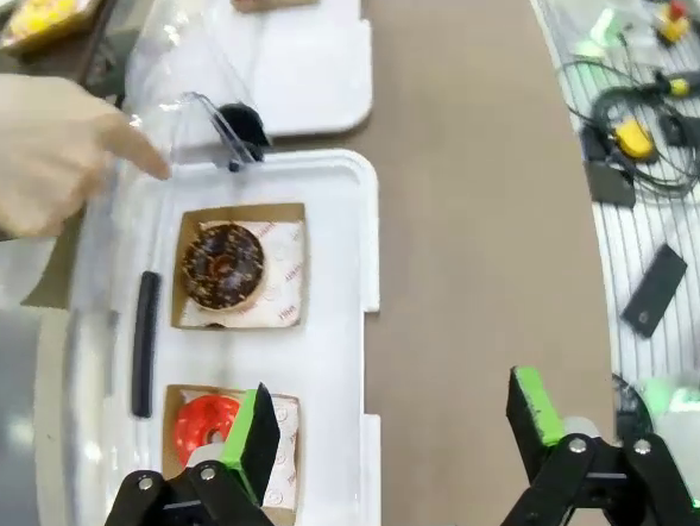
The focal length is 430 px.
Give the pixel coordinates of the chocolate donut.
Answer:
(222, 262)

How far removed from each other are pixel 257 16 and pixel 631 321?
2.354 feet

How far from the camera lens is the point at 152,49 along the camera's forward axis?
35.0 centimetres

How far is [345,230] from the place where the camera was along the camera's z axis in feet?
1.491

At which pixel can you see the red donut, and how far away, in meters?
[205,429], 0.382 meters

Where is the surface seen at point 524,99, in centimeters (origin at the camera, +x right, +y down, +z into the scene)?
(22.2, -20.8, 49.2)

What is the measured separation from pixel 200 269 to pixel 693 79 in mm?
911

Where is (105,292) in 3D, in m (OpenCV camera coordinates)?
(-0.184, 0.022, 0.288)

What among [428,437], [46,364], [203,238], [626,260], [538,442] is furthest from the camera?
[626,260]

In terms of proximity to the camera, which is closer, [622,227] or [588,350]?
[588,350]

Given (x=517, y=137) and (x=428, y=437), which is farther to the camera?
(x=517, y=137)

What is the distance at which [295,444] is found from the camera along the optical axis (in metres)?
0.390

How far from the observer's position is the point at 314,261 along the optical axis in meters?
0.449

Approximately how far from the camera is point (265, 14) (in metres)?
0.574

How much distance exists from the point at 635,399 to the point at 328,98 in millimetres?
577

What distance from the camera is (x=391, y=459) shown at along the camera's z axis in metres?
0.393

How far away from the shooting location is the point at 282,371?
0.421m

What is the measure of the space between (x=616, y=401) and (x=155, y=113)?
0.639 metres

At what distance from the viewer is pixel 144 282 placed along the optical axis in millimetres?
254
